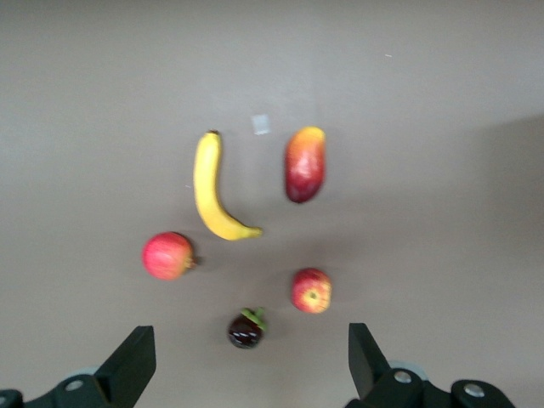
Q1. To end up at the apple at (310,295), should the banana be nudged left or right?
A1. right

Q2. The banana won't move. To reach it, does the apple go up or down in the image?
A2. up

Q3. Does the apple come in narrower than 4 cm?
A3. no

